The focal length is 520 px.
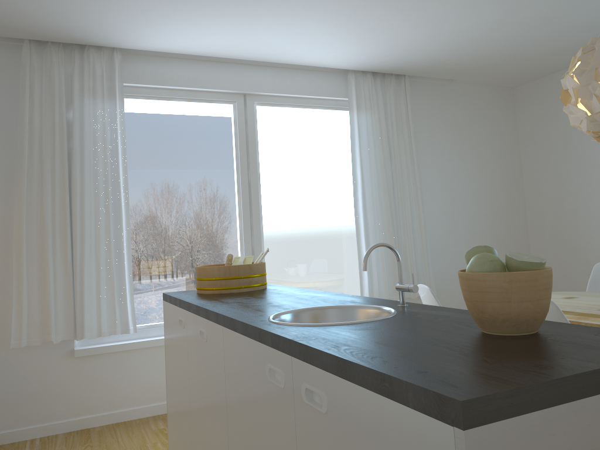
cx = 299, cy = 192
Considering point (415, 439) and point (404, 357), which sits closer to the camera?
point (415, 439)

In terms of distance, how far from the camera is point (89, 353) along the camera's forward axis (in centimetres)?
359

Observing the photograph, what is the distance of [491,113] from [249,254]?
9.94ft

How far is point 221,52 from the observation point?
4076mm

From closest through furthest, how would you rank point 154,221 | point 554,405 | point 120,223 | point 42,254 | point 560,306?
point 554,405
point 560,306
point 42,254
point 120,223
point 154,221

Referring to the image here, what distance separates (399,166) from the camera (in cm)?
481

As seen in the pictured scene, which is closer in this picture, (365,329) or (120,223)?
(365,329)

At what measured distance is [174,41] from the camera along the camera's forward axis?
3.81 m

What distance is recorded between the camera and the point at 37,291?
11.4 ft

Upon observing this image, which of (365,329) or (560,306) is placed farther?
(560,306)

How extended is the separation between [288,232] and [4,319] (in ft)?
7.16

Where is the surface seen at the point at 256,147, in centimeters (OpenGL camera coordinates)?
(-37, 38, -441)

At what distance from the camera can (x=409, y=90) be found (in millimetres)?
4966

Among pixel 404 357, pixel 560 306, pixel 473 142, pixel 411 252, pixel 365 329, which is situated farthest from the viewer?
pixel 473 142

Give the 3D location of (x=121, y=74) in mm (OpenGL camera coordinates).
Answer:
(-1348, 888, -3918)

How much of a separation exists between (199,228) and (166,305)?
140 centimetres

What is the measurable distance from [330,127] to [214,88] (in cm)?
114

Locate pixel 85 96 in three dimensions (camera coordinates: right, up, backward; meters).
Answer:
(-1.55, 0.69, -3.74)

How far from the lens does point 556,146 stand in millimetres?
5167

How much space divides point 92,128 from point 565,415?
360 cm

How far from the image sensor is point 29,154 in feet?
11.7

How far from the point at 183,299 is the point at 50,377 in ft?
5.70

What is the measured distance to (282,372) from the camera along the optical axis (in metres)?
1.31
